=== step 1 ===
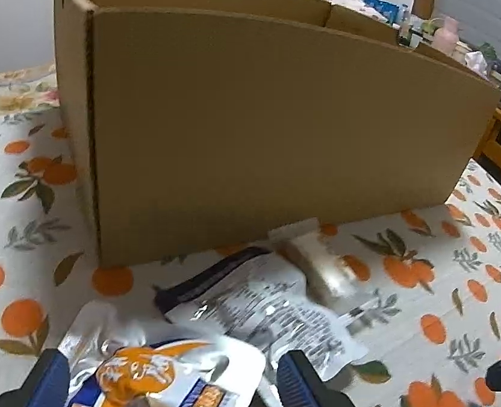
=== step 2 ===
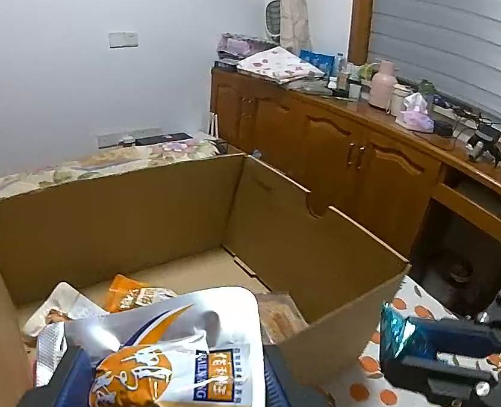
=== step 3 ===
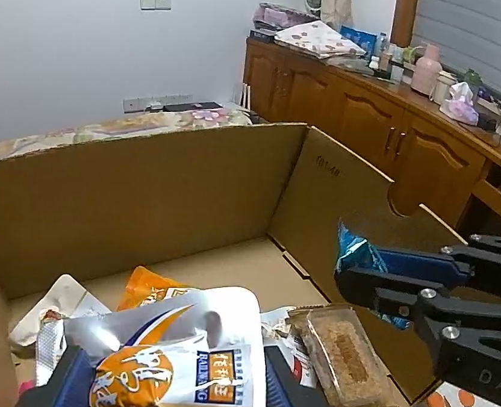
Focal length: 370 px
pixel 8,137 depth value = 165.4cm.
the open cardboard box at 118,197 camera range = 27.0cm.
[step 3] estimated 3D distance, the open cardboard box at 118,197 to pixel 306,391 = 22.0cm.
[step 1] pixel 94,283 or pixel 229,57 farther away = Pixel 94,283.
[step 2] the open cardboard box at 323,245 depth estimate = 35.5cm.
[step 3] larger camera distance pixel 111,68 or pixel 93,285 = Pixel 111,68.
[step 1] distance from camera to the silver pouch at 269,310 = 15.1cm.
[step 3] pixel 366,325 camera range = 29.0cm.
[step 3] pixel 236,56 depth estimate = 219.0cm.
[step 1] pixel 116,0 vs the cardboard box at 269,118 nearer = The cardboard box at 269,118.
